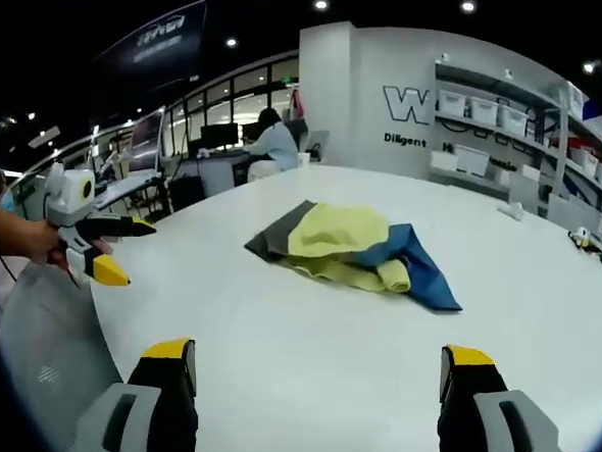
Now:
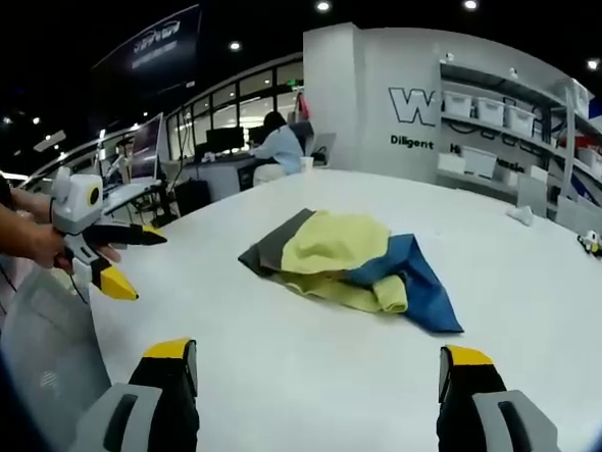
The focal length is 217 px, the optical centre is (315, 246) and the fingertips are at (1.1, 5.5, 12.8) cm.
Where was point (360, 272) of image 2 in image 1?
[365, 256]
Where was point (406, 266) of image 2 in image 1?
[406, 252]
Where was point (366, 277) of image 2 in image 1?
[370, 260]
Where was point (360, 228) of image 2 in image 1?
[362, 217]
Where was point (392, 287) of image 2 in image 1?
[394, 269]
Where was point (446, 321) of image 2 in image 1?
[445, 300]
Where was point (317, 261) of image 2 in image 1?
[323, 247]
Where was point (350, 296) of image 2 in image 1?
[356, 277]
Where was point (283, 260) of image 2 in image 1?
[289, 247]
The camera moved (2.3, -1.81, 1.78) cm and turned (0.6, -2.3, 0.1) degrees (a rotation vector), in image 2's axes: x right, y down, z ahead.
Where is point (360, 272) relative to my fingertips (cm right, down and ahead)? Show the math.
Match in image 1: (365, 256)
Lens distortion: small
Without the rotation = (365, 256) rotated by (-0.6, 2.3, -0.1) degrees = (374, 258)
Shift in x = 374 - 360 = 14 px
Pixels from centre = 374 - 315 = 59 px
Depth = (focal length × move right - pixels from centre × move ahead) / shift = (217 × 2.3 - 59 × 1.78) / 14 = (499.1 - 105.02) / 14 = 394.08 / 14 = 28.1 cm
Right of the camera ≈ 6.0 cm
Down from the camera ≈ 3.5 cm
From the fingertips = (right, down, depth) - fingertips = (6.0, 3.5, 28.1) - (1.1, 5.5, 12.8) = (4.9, -2.0, 15.3) cm
Is that point where the fingertips would close? no
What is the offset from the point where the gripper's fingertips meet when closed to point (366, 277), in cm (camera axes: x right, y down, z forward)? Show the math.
Match in image 1: (370, 260)
Lens distortion: small
Without the rotation = (370, 260) rotated by (-0.6, 2.3, -0.1) degrees = (379, 262)
Shift in y = 262 - 277 = -15 px
Pixels from centre = 262 - 246 = 16 px
Depth = (focal length × move down - pixels from centre × move ahead) / shift = (217 × (-1.81) - 16 × 1.78) / (-15) = (-392.77 - 28.48) / (-15) = -421.25 / (-15) = 28.1 cm
Right of the camera ≈ 6.9 cm
Down from the camera ≈ 4.0 cm
From the fingertips = (right, down, depth) - fingertips = (6.9, 4.0, 28.1) - (1.1, 5.5, 12.8) = (5.8, -1.5, 15.3) cm
Is that point where the fingertips would close? no
